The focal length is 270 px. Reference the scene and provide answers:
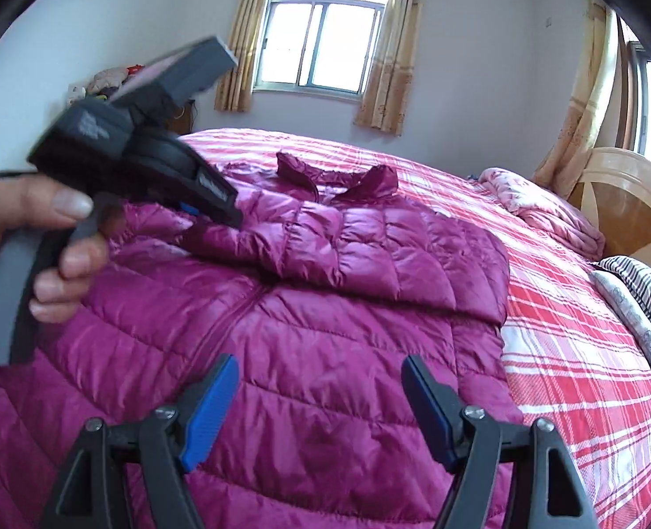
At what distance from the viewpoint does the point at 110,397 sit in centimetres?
8.7

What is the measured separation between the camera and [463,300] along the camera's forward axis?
18.5 cm

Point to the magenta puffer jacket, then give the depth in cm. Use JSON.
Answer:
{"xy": [317, 383], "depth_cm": 12.2}

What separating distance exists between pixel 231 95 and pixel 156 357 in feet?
7.803

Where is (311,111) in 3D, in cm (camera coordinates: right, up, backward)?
(-10.4, 125.0, -195.3)

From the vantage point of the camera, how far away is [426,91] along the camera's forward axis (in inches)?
66.40

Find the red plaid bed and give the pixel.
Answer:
[568, 361]

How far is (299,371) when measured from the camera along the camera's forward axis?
0.414 feet

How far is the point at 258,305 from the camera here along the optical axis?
0.163 meters

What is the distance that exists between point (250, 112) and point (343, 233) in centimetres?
229.3

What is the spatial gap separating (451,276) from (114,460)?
0.772ft

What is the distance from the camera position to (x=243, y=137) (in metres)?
0.999

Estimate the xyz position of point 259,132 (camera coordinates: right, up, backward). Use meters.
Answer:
(-0.329, 0.684, -1.248)

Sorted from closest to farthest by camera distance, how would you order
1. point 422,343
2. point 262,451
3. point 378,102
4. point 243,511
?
point 243,511 → point 262,451 → point 422,343 → point 378,102

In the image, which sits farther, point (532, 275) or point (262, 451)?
point (532, 275)

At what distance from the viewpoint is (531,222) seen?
0.733 metres

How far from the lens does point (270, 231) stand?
20.5cm

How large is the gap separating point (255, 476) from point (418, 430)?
0.078 metres

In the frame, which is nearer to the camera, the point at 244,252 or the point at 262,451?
the point at 262,451
